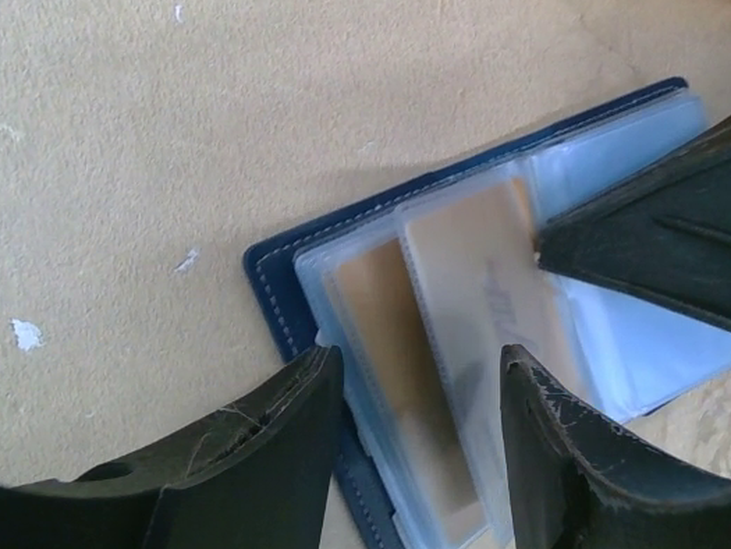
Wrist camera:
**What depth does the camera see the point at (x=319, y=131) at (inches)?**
Estimated at 6.3 inches.

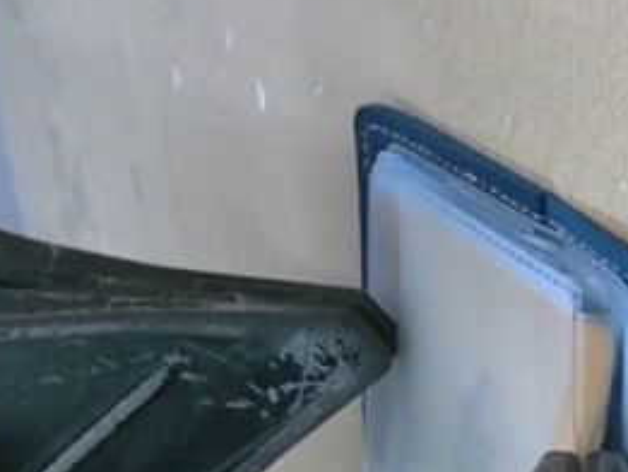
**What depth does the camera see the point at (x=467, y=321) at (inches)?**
Estimated at 6.7 inches.

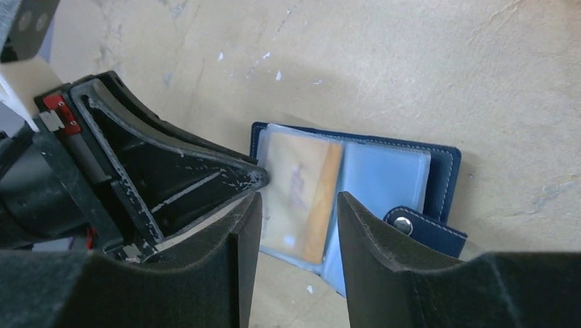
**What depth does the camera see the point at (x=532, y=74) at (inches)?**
Estimated at 6.0 inches.

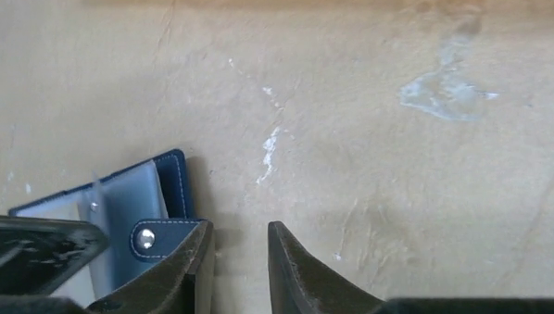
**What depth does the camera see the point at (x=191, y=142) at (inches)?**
Estimated at 8.8 inches.

